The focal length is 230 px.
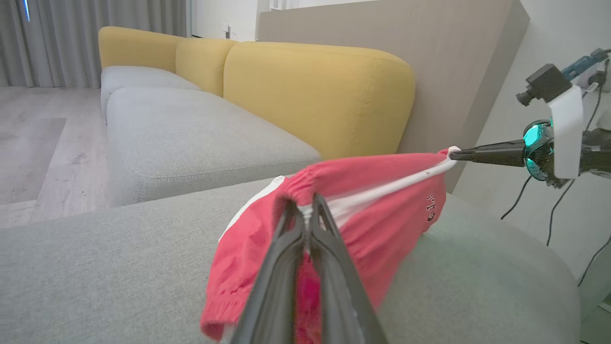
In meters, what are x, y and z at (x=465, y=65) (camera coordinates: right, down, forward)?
(0.519, -0.381, 0.743)

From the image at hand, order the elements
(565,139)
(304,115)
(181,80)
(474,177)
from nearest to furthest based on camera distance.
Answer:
1. (565,139)
2. (304,115)
3. (474,177)
4. (181,80)

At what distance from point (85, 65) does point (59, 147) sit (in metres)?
1.99

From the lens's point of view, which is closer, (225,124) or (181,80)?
(225,124)

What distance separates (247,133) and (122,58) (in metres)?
2.15

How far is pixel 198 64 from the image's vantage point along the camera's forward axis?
5.578 feet

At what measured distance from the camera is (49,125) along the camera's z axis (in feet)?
4.62

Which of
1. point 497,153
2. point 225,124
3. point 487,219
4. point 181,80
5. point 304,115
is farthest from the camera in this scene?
point 181,80

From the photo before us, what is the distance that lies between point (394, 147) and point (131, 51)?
2.43 m

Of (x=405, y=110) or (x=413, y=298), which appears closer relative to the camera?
(x=413, y=298)

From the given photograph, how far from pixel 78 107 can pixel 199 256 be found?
2.44m

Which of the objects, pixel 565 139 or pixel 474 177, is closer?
pixel 565 139

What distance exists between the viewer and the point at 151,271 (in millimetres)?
218

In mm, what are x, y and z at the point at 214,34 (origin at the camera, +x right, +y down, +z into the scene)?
(-874, -1415, 2194)

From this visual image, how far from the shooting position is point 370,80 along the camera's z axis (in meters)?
0.70

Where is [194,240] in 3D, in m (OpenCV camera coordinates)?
(-0.128, 0.066, 0.265)

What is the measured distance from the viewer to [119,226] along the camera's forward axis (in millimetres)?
274

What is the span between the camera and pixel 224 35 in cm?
202.9

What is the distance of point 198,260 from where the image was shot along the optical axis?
238 mm

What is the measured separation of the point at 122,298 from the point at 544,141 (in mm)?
445

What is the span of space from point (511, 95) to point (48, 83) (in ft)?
12.61

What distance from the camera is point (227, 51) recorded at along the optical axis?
1424 millimetres

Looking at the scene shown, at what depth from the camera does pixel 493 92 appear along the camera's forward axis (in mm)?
830
